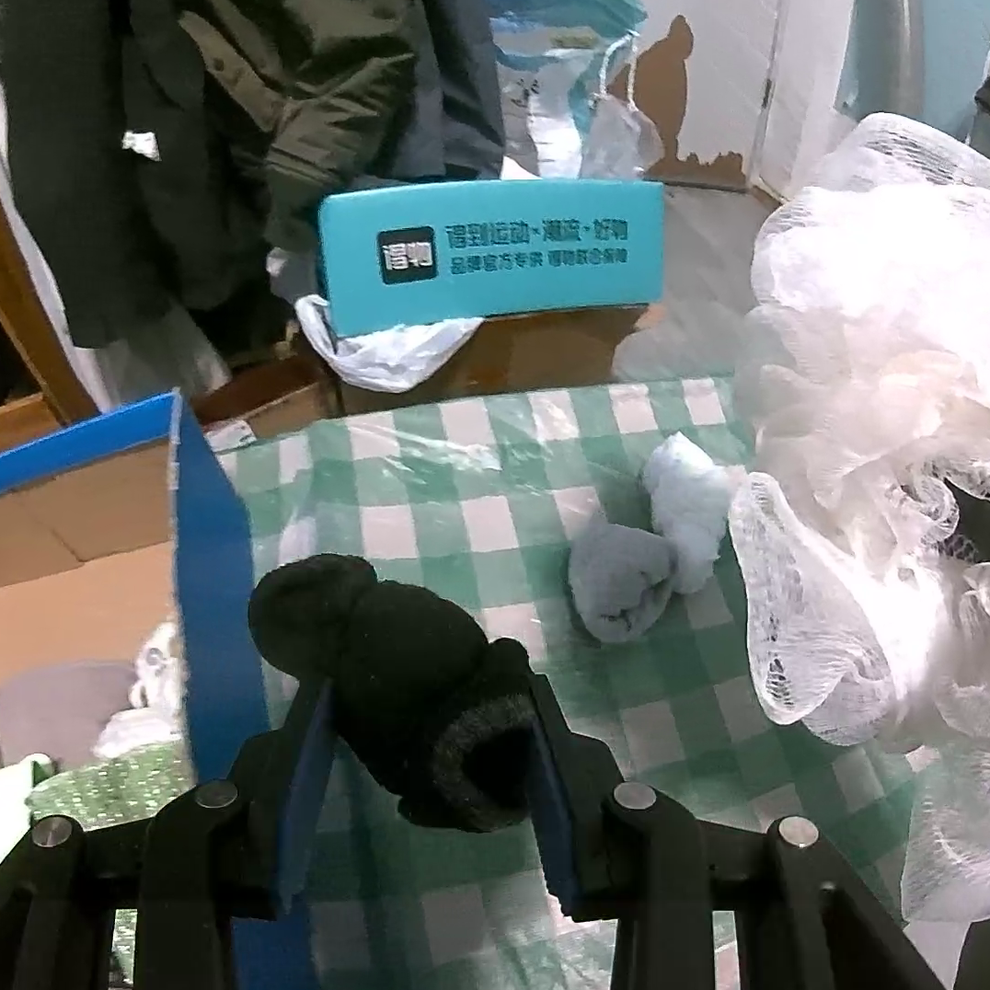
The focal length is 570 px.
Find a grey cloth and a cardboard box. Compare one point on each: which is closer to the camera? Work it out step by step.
Grey cloth: at (620, 571), depth ≈ 26.3 cm
Cardboard box: at (48, 555), depth ≈ 31.4 cm
Depths: 26.3 < 31.4
Closer: grey cloth
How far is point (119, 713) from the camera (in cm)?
23.2
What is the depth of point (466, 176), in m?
0.46
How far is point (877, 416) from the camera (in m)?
0.07
